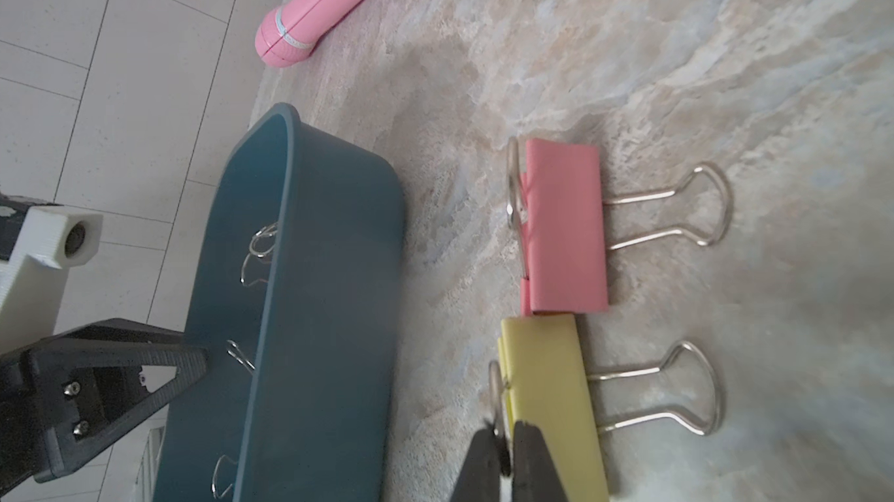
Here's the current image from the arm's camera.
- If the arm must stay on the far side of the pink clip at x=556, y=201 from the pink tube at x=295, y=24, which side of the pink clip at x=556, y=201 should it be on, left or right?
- Right.
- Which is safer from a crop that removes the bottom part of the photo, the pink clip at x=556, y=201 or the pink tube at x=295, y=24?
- The pink tube.
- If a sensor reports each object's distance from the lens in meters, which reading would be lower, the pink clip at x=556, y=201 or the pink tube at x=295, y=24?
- The pink clip.
